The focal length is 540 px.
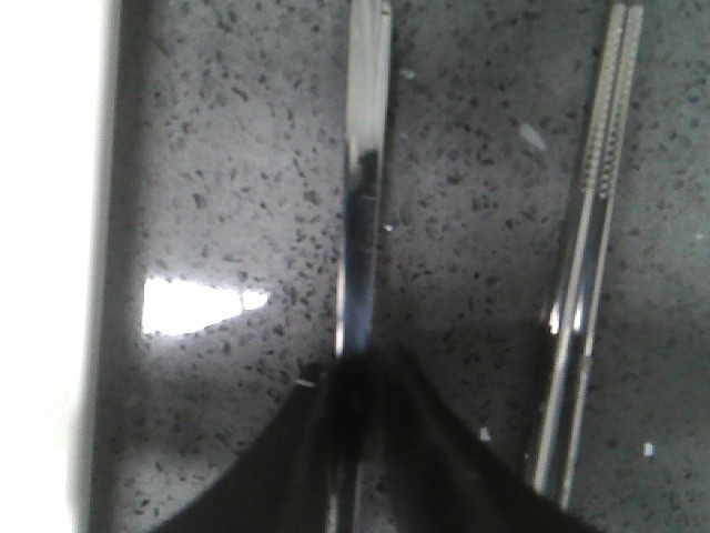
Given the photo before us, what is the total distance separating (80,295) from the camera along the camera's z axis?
11.3cm

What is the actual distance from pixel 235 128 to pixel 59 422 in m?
0.08

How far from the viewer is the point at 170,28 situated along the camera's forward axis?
117 mm

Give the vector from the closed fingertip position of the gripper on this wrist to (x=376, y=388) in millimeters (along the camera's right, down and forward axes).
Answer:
(3, -1, 10)

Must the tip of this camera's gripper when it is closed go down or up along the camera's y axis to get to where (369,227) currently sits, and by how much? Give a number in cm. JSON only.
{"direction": "up", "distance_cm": 3.8}

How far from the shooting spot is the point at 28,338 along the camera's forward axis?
0.12m

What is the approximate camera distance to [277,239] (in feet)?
0.40

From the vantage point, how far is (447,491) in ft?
0.23

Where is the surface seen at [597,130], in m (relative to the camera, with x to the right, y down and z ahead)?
(0.054, -0.027, 0.121)

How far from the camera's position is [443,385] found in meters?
0.13

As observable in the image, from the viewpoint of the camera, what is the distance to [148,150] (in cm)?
11.9

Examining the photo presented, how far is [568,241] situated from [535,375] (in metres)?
0.03

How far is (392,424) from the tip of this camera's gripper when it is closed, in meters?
0.01

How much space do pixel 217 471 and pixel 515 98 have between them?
10.8 centimetres

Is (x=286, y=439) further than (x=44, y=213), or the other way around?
(x=44, y=213)

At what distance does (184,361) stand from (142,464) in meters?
0.03

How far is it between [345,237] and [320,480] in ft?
0.17

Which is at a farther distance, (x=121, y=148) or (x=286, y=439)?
(x=121, y=148)

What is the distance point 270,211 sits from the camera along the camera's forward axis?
12.2cm

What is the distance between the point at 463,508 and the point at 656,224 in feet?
0.29

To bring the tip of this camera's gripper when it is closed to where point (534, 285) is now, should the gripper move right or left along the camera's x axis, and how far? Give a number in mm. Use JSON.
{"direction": "right", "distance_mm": 39}

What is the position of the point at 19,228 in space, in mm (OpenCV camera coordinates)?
(-71, -5, 118)

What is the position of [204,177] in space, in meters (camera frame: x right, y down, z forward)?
(-0.032, -0.017, 0.120)

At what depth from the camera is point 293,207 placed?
4.79 inches
